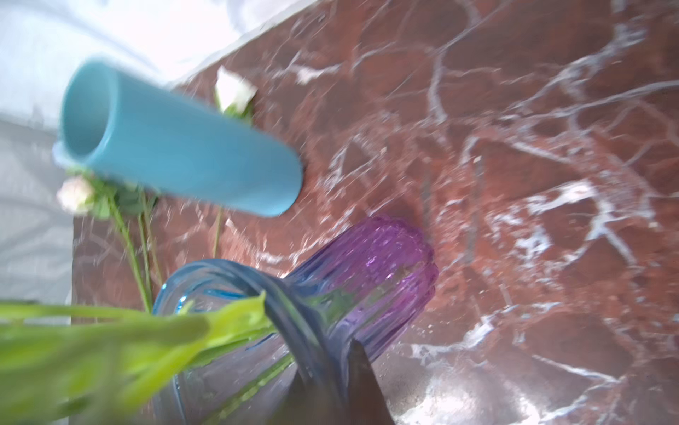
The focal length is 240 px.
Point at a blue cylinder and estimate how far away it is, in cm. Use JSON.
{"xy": [145, 136], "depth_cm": 16.2}
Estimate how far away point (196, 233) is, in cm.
41.7
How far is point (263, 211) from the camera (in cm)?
32.2
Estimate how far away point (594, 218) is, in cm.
21.6
